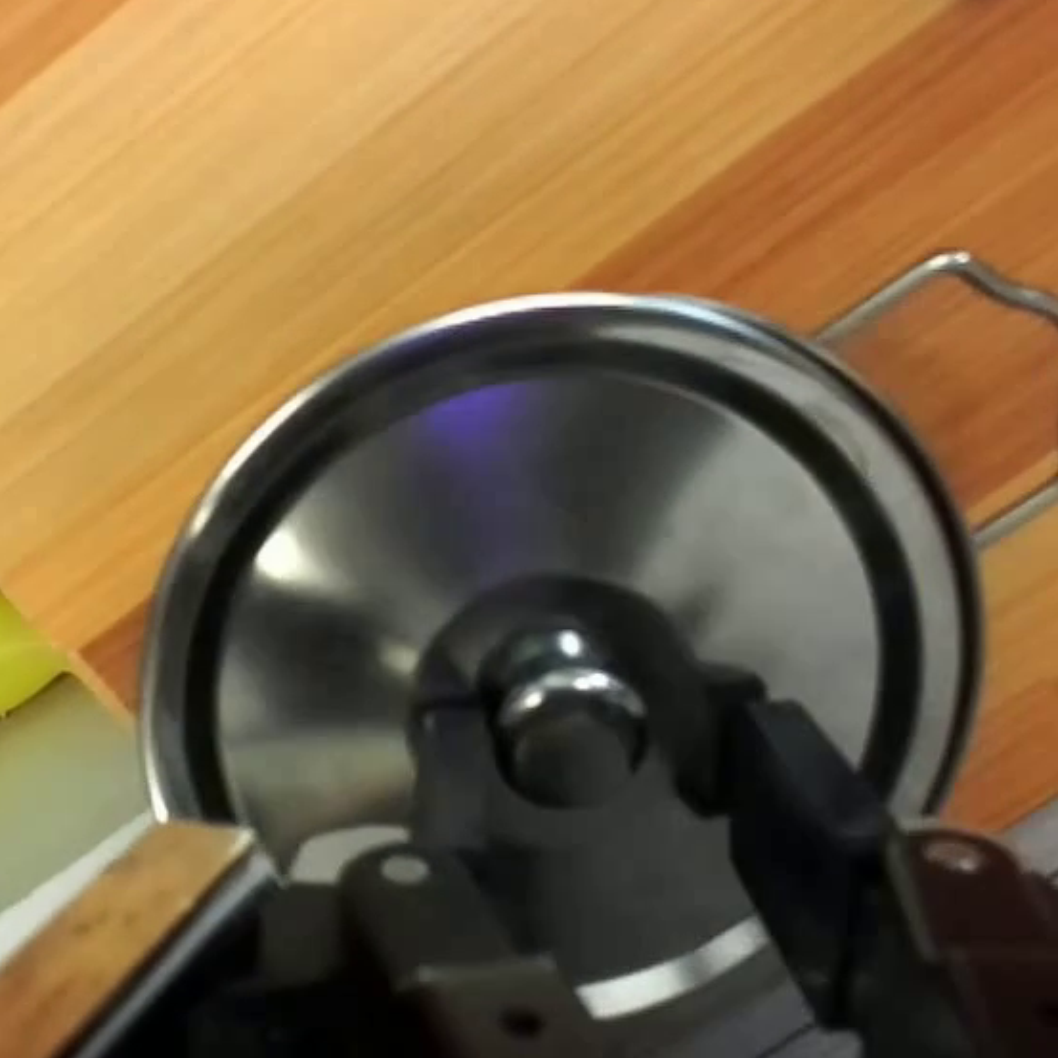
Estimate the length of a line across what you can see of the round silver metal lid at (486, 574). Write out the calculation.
Actual span ~ 9.8 cm
Edge pixels: (156, 603), (966, 533)
Span in pixels = sqrt((966 - 156)**2 + (603 - 533)**2) = 813 px
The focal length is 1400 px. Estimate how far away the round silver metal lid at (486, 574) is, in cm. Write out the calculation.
Depth = focal length * actual span / span in pixels = 1400 * 9.8 / 813 = 16.9 cm
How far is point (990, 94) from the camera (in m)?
0.18
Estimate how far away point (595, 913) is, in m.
0.18
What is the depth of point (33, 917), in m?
0.21
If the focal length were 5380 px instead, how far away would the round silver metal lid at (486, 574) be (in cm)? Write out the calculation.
Depth = focal length * actual span / span in pixels = 5380 * 9.8 / 813 = 64.9 cm
